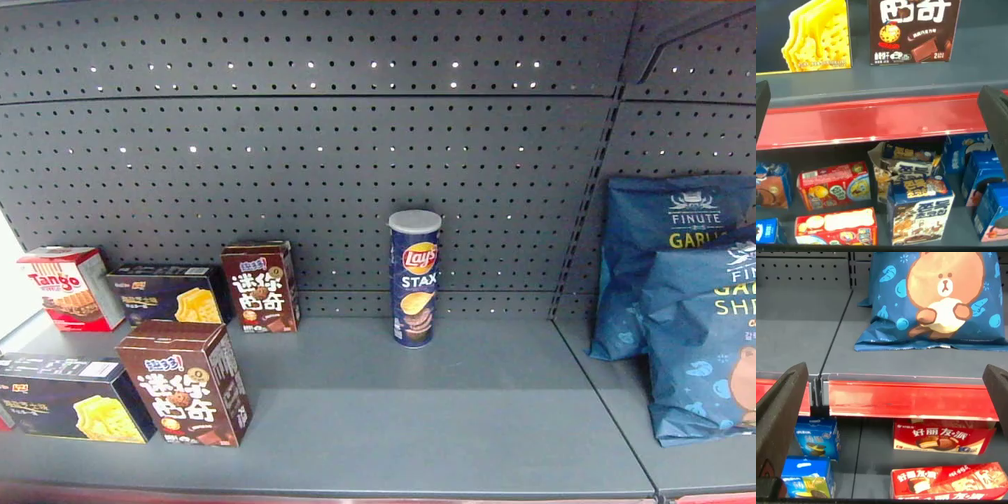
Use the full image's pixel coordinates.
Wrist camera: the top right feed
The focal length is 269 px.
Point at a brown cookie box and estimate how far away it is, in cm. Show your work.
Location: (916, 7)
Edge pixels: (869, 11), (958, 11)
Apparent span = 958 - 869 = 89 px
Actual span ≈ 9.1 cm
Depth = focal length * actual span / apparent span = 269 * 9.1 / 89 = 27.5 cm
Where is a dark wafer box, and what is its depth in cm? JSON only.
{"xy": [763, 19], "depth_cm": 26.0}
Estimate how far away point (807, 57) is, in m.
0.284
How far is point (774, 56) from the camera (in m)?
0.282
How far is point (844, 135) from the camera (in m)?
0.259
